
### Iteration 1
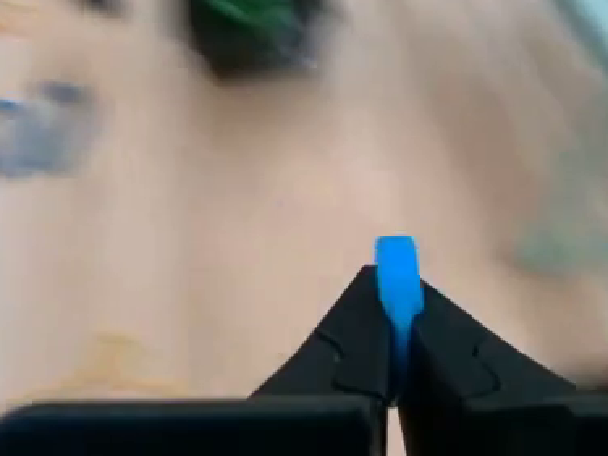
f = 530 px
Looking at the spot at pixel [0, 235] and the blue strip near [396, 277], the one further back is the spot at pixel [0, 235].
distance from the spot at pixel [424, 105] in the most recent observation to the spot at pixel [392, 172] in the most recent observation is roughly 6.8 cm

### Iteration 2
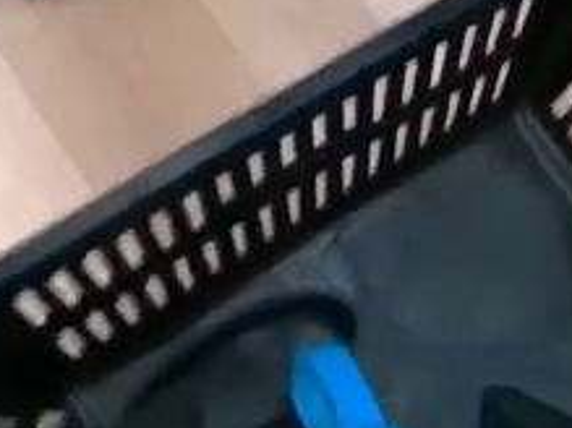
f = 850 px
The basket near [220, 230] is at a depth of 16.9 cm.
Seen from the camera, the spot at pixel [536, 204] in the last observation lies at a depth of 20.2 cm.
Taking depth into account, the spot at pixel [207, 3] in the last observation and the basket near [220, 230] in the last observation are 7.4 cm apart.

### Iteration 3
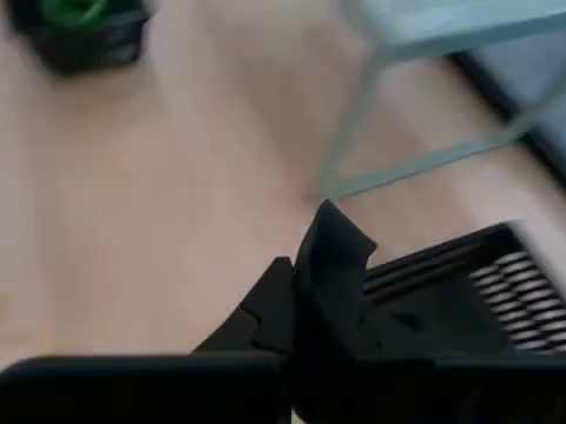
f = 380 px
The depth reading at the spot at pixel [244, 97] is 35.7 cm.
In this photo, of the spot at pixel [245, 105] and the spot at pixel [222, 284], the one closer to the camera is the spot at pixel [222, 284].

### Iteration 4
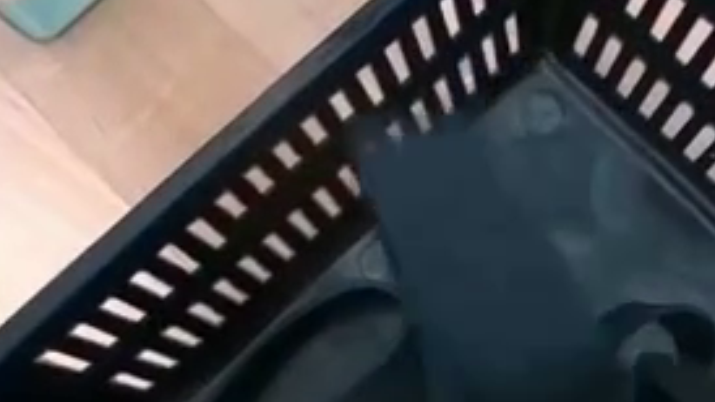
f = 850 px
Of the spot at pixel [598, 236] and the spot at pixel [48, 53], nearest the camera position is the spot at pixel [598, 236].
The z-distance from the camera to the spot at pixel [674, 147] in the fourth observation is 18.5 cm.
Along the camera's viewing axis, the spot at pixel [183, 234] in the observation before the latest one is 27.9 cm out.
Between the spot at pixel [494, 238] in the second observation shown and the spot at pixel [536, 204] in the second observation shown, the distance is 1.3 cm.
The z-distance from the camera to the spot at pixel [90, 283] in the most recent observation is 15.1 cm.
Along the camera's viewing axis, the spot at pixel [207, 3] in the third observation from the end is 21.7 cm out.
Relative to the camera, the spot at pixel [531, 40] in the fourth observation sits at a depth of 19.2 cm.
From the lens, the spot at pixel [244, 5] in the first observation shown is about 43.1 cm away.
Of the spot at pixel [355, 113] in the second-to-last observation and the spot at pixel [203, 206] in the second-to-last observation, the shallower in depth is the spot at pixel [355, 113] in the second-to-last observation.
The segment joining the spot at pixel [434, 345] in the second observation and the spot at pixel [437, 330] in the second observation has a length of 0.4 cm.
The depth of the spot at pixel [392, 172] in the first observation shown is 35.6 cm.
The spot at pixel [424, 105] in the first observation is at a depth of 38.6 cm.
